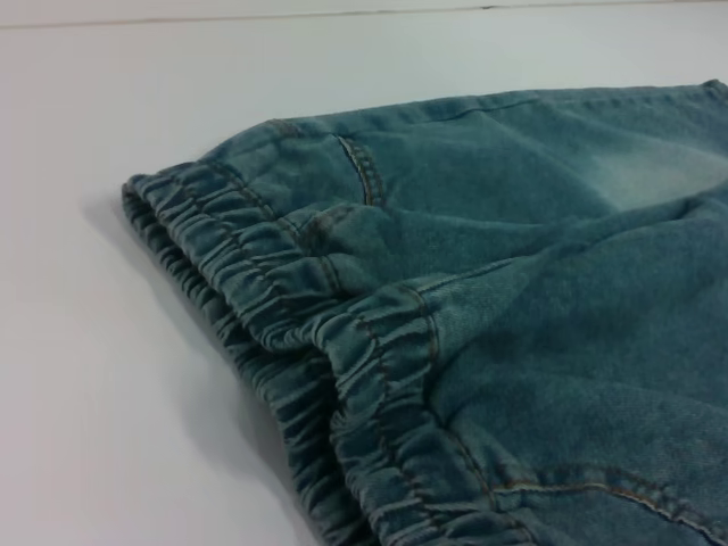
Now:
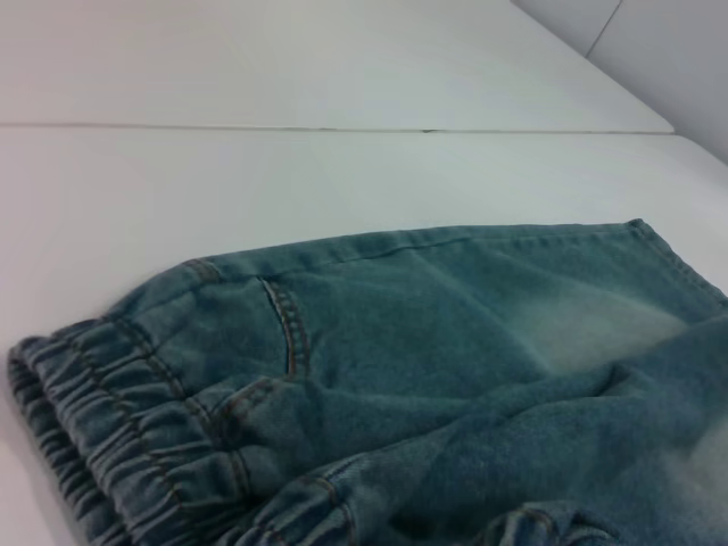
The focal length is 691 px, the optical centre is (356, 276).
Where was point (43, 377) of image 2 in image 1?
[154, 203]
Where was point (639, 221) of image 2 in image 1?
[715, 81]
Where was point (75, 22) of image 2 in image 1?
out of view
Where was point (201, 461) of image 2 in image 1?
[295, 263]
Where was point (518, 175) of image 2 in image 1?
[587, 46]
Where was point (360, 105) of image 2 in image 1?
out of view
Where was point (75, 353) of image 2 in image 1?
[179, 186]
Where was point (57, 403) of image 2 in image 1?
[168, 224]
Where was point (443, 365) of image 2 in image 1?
[514, 206]
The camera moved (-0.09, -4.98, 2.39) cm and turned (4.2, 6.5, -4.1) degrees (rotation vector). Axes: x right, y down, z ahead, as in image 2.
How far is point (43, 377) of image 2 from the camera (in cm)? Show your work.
In image 1: (154, 203)
Lens distortion: small
With the camera's turn undone = (154, 203) rotated by (-4.2, -6.5, 4.1) degrees = (71, 234)
Disparity in y = 234 - 377 = -143 px
Pixels from centre = 234 - 276 = -42 px
Depth = (focal length * move down - pixels from centre * move ahead) / disparity = (691 * (-4.98) - (-42) * 2.39) / (-143) = (-3441.18 - (-100.38)) / (-143) = -3340.8 / (-143) = 23.4 cm
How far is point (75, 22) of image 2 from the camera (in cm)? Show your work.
In image 1: out of view, so can't triangulate
Depth by eye: about 46.8 cm
